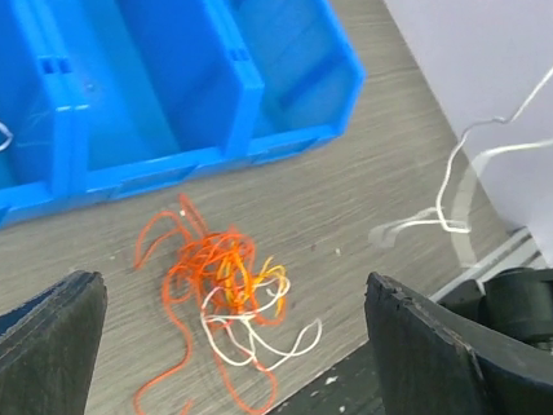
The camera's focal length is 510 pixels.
Point (274, 146) is at a depth of 0.476 m.
The camera is separated from point (433, 43) by 0.828 m.
The camera sees point (12, 360) at a depth of 0.085 m.
The direct distance between point (74, 341) and point (12, 360) works out to 0.034 m.
